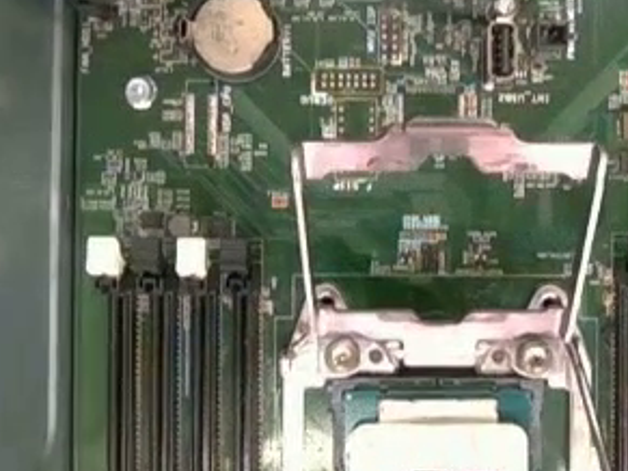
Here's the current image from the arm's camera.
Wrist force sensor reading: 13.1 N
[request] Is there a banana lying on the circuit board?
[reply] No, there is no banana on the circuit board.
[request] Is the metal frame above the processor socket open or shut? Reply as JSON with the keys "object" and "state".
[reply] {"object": "metal frame", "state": "open"}
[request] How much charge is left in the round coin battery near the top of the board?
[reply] The photo can't show how much charge is left in the battery.
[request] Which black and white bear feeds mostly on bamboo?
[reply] The giant panda
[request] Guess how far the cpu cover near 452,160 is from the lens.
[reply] 20.8cm
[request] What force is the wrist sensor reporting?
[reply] 13.1 N
